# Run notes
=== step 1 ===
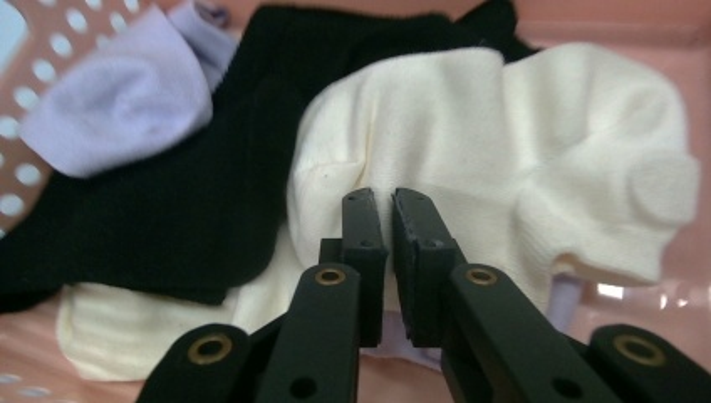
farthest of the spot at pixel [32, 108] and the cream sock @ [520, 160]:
the spot at pixel [32, 108]
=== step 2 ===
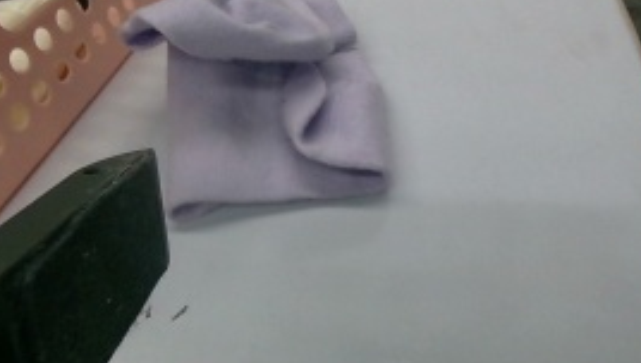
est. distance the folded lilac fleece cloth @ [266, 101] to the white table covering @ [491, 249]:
10.1 cm
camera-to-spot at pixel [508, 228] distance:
14.9 cm
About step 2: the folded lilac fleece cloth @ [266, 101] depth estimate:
20.0 cm
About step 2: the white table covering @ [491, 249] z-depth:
14.5 cm
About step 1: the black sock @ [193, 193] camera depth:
14.5 cm
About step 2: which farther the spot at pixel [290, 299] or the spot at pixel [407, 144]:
the spot at pixel [407, 144]
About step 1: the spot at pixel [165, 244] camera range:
13.6 cm
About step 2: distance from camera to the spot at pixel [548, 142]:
16.7 cm
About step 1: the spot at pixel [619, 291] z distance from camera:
11.2 cm
